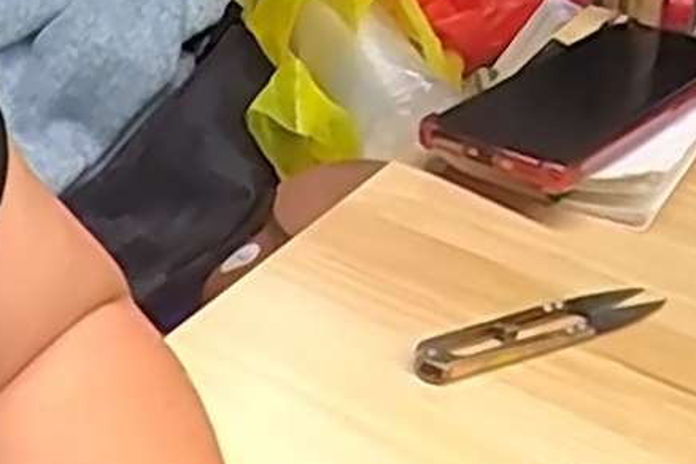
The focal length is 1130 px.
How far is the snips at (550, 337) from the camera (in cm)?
42.3
